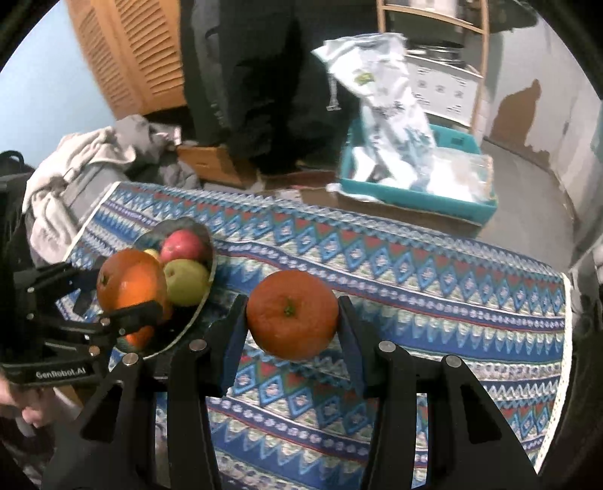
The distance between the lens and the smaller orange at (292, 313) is 9.4 centimetres.
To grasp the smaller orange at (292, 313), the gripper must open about 4.2 centimetres.
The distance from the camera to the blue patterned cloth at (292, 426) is 21.1 centimetres.
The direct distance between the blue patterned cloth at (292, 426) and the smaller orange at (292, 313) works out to 21.8 centimetres.
